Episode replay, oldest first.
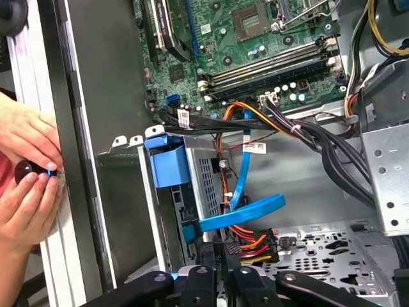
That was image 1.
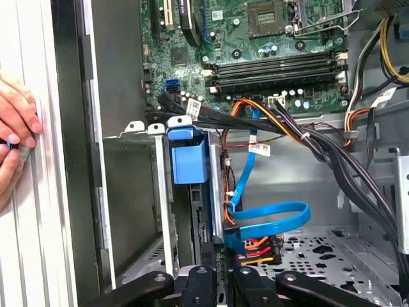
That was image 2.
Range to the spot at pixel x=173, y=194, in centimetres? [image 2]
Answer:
18.7 cm
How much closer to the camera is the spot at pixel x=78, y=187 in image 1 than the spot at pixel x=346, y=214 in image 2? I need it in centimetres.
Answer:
10.6 cm
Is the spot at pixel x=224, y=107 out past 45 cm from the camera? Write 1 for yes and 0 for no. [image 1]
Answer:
0
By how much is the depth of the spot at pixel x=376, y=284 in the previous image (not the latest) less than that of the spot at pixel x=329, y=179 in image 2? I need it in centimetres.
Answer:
14.3 cm
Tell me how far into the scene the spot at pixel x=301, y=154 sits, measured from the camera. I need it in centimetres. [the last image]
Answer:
32.0 cm
